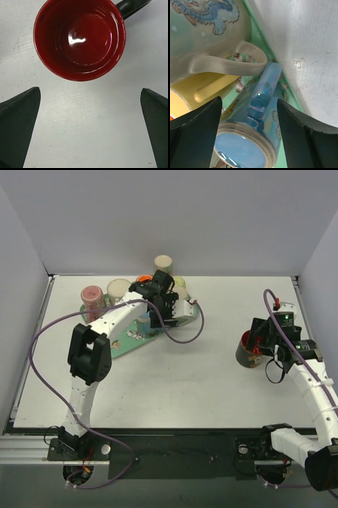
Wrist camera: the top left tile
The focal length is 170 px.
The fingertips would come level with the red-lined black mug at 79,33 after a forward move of 15.3 cm.
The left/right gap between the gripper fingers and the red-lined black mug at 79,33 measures 2.1 cm left.
